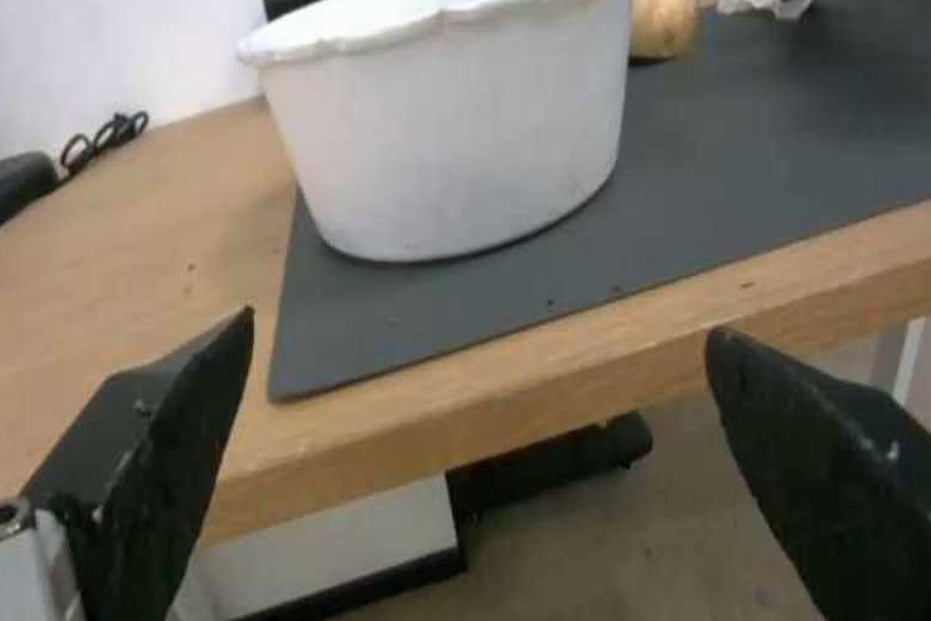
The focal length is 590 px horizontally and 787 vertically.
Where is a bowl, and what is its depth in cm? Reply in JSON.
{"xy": [457, 126], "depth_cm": 25.8}
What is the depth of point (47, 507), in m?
0.07
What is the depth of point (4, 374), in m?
0.33
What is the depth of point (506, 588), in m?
1.13
